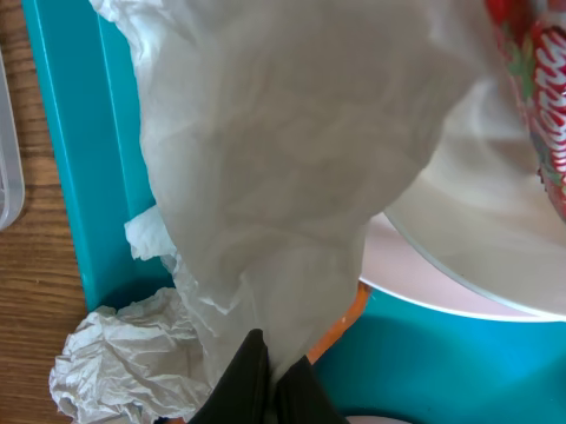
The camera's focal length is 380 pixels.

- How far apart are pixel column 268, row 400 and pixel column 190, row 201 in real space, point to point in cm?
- About 7.1 cm
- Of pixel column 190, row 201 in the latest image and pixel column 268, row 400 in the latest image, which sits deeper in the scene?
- Pixel column 190, row 201 in the latest image
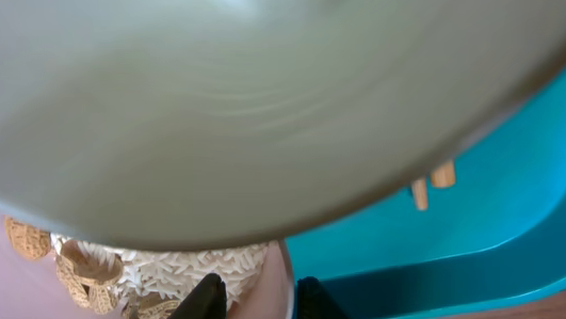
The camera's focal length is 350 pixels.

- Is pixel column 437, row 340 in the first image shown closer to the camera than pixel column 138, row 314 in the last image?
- No
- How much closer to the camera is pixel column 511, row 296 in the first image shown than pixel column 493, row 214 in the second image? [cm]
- 4.2 cm
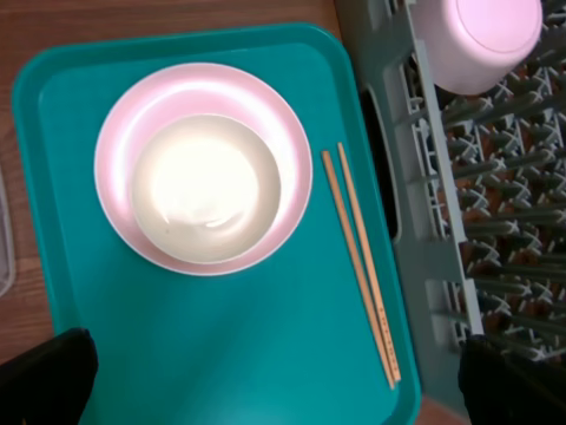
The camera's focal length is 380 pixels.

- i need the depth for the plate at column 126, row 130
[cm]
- About 33.3 cm
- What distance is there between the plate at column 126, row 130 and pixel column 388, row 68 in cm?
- About 23.6 cm
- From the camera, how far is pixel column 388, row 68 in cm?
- About 33.6 cm
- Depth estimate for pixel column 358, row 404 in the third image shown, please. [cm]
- About 36.7 cm
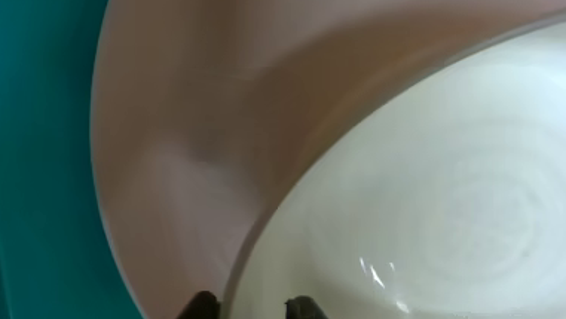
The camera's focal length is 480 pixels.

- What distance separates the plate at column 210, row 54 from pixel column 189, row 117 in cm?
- About 1.6 cm
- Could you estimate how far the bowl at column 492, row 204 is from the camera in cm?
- About 12.2 cm
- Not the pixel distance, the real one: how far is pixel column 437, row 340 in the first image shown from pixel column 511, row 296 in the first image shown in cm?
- About 6.7 cm
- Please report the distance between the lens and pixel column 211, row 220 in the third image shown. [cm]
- About 34.5 cm
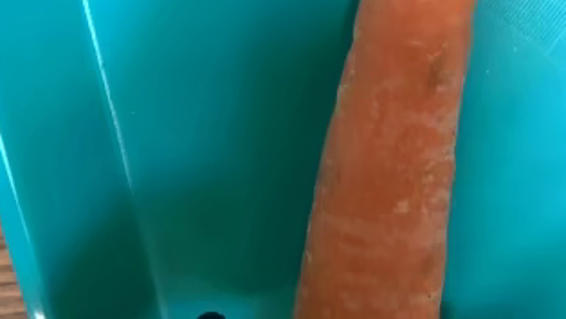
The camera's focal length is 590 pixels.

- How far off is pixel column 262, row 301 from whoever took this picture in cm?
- About 11.1 cm
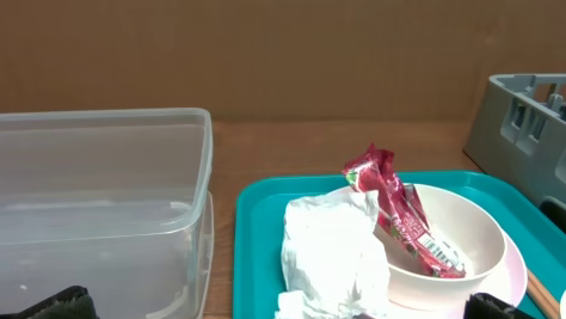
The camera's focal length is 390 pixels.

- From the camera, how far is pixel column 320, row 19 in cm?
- About 55.5 cm
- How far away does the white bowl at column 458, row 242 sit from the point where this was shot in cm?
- About 33.6 cm
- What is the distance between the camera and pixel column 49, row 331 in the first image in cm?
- About 16.8 cm
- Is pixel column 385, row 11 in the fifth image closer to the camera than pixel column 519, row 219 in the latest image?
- Yes
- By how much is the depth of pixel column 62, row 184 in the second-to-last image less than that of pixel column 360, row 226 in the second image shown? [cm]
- 3.1 cm
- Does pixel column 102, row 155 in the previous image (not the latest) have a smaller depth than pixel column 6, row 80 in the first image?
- Yes
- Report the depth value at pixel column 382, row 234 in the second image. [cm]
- About 13.4 cm
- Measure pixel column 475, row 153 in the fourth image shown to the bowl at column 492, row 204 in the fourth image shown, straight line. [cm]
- About 1.5 cm
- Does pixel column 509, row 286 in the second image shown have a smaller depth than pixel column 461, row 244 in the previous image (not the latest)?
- No
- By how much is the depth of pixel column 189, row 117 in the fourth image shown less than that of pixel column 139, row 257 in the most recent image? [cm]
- 11.8 cm
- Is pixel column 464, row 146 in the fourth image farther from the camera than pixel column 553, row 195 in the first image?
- Yes
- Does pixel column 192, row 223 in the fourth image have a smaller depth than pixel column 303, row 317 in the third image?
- Yes
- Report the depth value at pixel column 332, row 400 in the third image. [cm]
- About 36.3 cm
